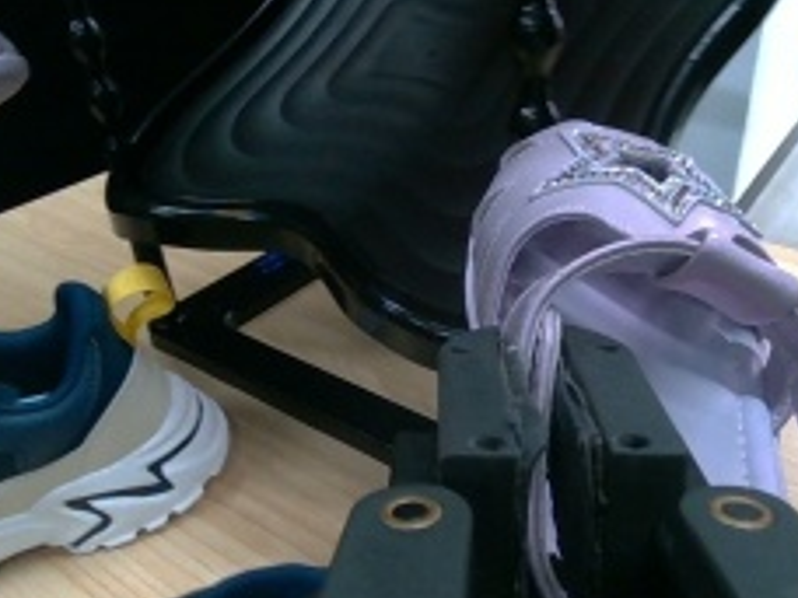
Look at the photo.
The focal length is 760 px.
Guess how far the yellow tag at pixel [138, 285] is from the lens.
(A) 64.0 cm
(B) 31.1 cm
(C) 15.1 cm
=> (B)
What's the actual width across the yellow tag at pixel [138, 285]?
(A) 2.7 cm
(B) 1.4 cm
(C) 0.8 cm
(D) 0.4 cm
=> (A)
